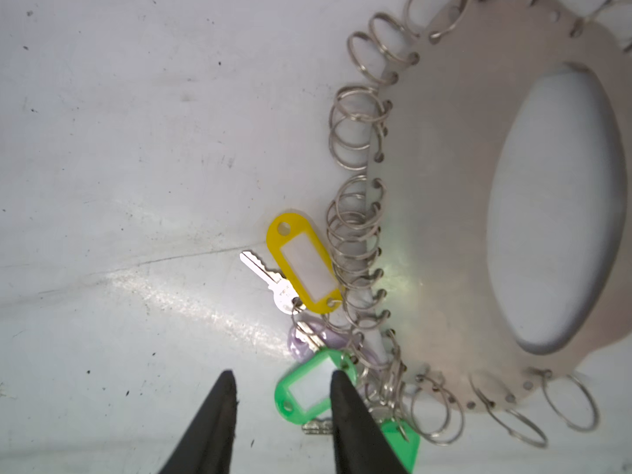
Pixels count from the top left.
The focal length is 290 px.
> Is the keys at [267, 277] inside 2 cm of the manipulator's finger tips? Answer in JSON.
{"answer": false}
